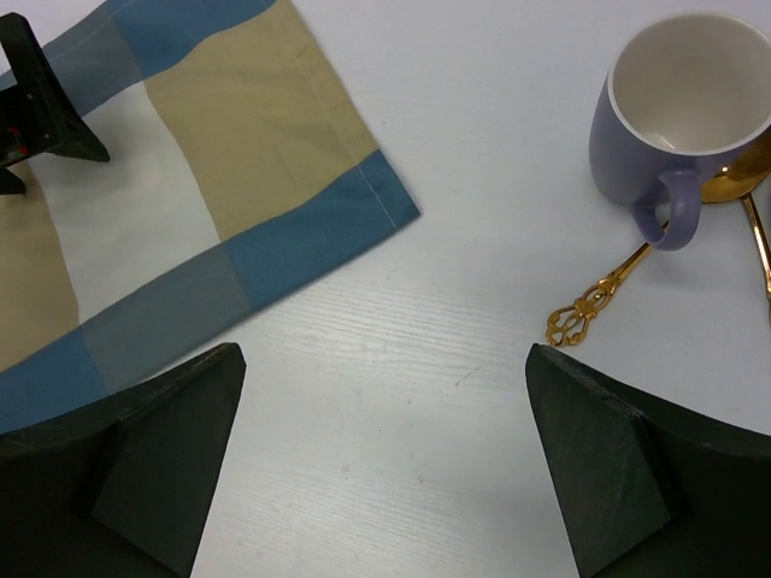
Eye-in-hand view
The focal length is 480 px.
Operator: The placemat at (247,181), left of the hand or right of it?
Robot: left
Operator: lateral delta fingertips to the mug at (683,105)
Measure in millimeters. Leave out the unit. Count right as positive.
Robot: 179
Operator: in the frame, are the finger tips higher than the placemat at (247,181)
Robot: no
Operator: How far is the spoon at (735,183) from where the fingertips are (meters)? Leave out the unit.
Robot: 0.283
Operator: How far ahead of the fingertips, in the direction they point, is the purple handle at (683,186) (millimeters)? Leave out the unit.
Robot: 114
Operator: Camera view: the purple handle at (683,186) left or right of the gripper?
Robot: right
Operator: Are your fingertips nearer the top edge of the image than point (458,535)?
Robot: yes
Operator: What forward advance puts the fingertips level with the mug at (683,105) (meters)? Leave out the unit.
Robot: 0.185
